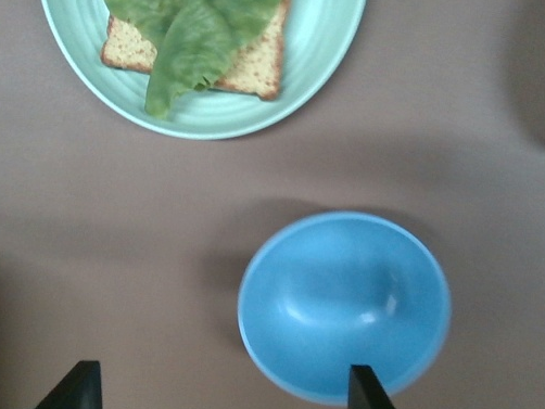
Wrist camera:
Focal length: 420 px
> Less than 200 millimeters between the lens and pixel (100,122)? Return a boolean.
false
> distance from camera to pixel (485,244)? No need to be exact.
~317 millimeters
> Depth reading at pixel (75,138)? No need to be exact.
~302 millimeters
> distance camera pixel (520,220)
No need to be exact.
~312 millimeters
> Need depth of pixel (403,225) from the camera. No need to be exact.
~315 millimeters
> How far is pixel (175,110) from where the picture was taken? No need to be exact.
~287 millimeters
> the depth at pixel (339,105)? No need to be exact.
~296 millimeters
